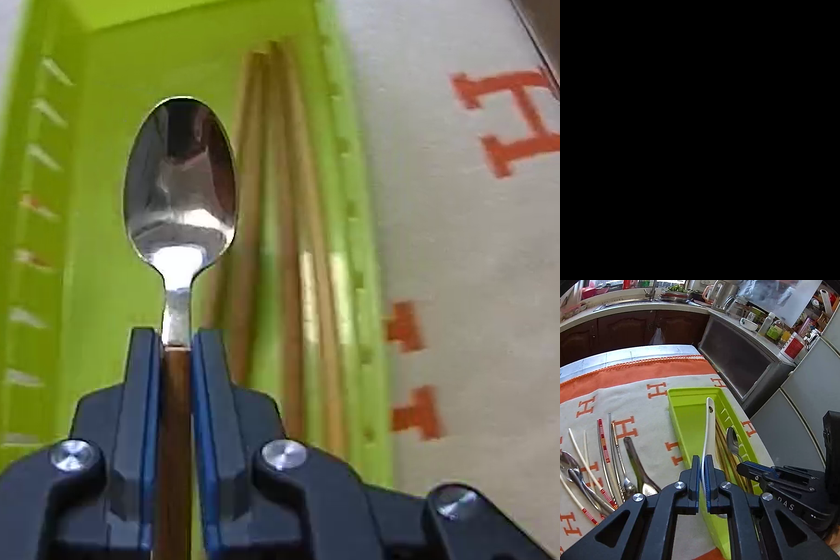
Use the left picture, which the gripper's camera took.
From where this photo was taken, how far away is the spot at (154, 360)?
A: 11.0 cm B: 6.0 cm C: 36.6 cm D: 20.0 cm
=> A: 11.0 cm
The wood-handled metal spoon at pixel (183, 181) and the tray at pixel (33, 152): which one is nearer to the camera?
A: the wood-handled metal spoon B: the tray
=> A: the wood-handled metal spoon
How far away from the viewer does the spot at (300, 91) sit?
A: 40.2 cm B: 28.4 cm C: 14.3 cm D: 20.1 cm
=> D: 20.1 cm
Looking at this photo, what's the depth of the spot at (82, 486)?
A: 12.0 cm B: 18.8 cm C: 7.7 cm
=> C: 7.7 cm
